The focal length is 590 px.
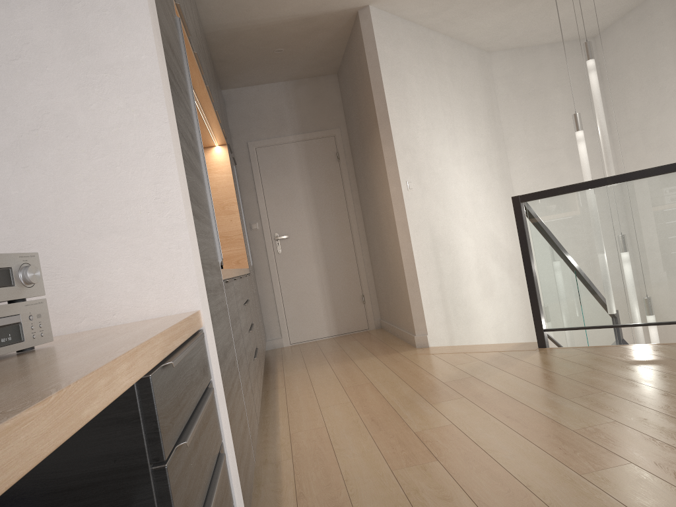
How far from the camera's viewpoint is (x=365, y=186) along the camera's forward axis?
5.65m

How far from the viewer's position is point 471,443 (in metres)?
2.31

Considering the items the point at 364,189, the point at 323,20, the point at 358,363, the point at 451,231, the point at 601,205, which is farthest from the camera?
the point at 364,189

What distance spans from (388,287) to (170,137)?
4.09 m

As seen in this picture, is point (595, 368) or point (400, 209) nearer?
point (595, 368)

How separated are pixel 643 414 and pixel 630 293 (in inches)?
53.1

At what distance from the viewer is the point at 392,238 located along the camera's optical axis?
484 cm

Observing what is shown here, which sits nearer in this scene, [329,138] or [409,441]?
[409,441]

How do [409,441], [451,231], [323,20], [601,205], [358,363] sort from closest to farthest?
[409,441]
[601,205]
[358,363]
[323,20]
[451,231]

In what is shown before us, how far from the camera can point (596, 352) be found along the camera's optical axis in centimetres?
341

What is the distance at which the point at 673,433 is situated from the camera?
2056 millimetres

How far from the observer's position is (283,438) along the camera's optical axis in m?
2.83

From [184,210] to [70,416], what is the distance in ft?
3.19

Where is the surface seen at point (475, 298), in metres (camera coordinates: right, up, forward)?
(1.24, -0.40, 5.26)

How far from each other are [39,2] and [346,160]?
4793mm

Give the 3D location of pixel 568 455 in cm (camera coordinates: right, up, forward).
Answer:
(80, -70, 202)

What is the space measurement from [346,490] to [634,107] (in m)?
5.47

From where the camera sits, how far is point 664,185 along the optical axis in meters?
3.29

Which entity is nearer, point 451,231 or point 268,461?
point 268,461

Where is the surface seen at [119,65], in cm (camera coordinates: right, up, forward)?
(-53, 46, 143)

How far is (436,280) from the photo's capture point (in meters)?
4.76

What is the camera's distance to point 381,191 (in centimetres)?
496

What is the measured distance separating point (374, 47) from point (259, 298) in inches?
105
